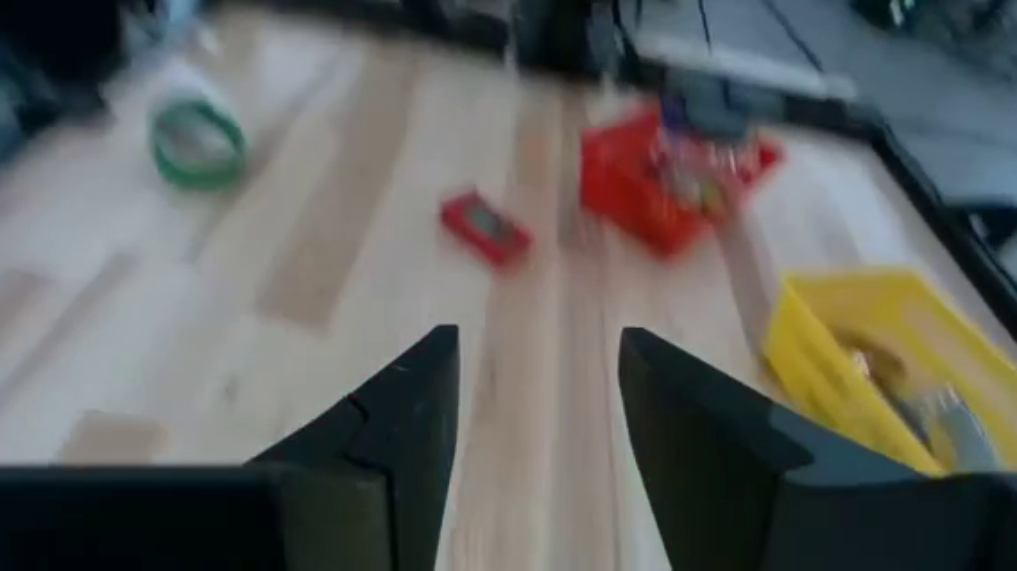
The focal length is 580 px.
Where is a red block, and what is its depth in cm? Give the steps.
Location: (486, 226)
Edge pixels: (446, 200), (520, 257)
Size in pixels = sqrt((520 - 446)**2 + (257 - 200)**2) = 93 px
Actual size ~ 6.7 cm
Depth = focal length * actual size / size in pixels = 580 * 6.7 / 93 = 41.8 cm
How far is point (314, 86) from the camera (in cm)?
52.0
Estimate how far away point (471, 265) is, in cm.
39.0
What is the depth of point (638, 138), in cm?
48.9
